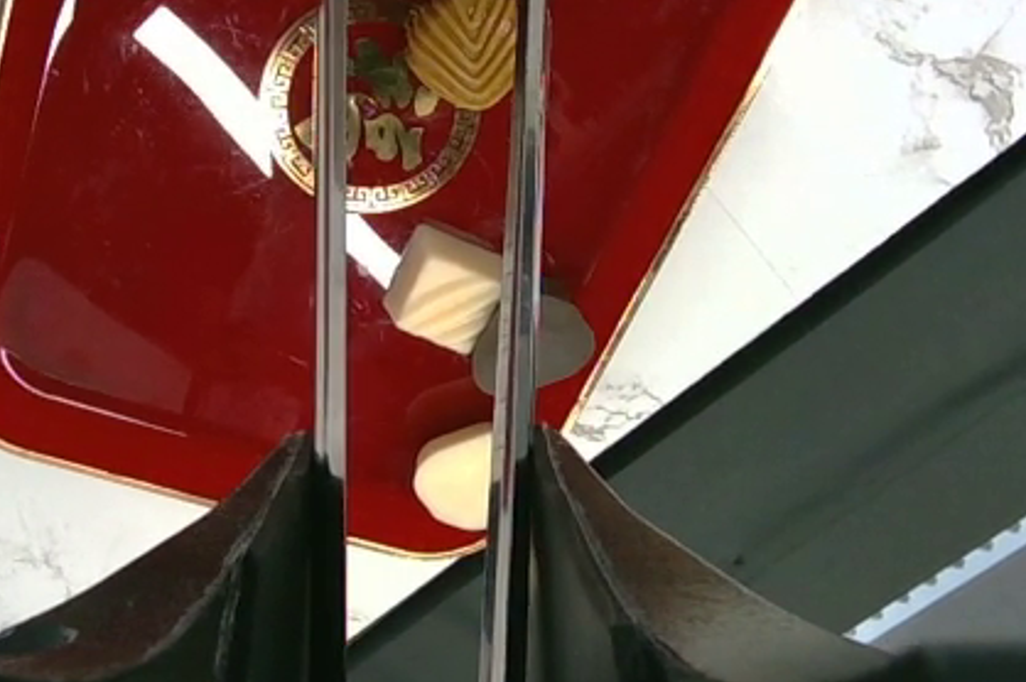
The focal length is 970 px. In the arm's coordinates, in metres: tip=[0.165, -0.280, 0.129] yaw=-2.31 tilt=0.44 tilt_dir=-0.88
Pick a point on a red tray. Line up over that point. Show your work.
Red tray: at (126, 325)
Going straight down, the gripper lands at: (394, 216)
Offset right in the picture ≈ -0.074 m
Offset up in the picture ≈ -0.030 m
Picture right, in the arm's axes = (cos(yaw), sin(yaw)) = (cos(-2.31), sin(-2.31)) = (-0.674, -0.739)
Picture up, in the arm's axes = (-sin(yaw), cos(yaw)) = (0.739, -0.674)
Move = offset right · picture right + offset up · picture up = -0.074 · (-0.674, -0.739) + (-0.030) · (0.739, -0.674) = (0.028, 0.075) m
Goal = tip + move = (0.165, -0.280) + (0.028, 0.075) = (0.193, -0.205) m
Distance to move = √(0.028² + 0.075²) = 0.080 m
Lined up before moving (within 0.02 m)? 0.080 ≥ 0.02, so no
